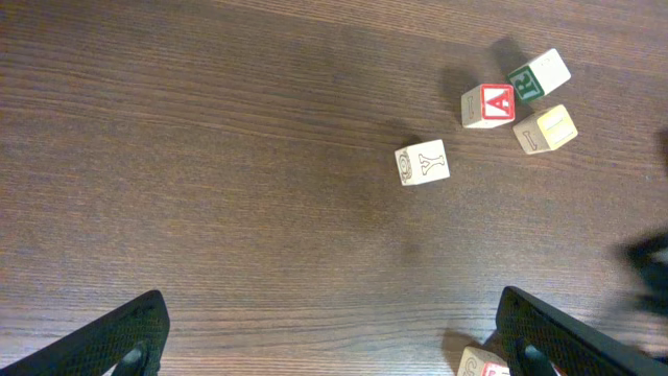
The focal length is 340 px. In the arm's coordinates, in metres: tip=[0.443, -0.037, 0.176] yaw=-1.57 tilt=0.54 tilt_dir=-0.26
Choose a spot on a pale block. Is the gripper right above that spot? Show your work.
Pale block: pixel (421, 158)
Where the gripper would land: (299, 244)
Offset right in the image: about 0.090 m
Offset up in the image: about 0.069 m
Image right, in the arm's axes = (cos(yaw), sin(yaw)) = (cos(-1.57), sin(-1.57)) = (0.001, -1.000)
Image up, in the arm's axes = (-sin(yaw), cos(yaw)) = (1.000, 0.001)
Move = offset right * image right + offset up * image up = 0.090 * (0.001, -1.000) + 0.069 * (1.000, 0.001) = (0.069, -0.090) m
Goal = tip + move = (0.443, -0.037) + (0.069, -0.090) = (0.512, -0.127) m
Length of the move = sqrt(0.069^2 + (-0.090)^2) = 0.113 m
Lined up (within 0.02 m)? 0.113 >= 0.02, so no
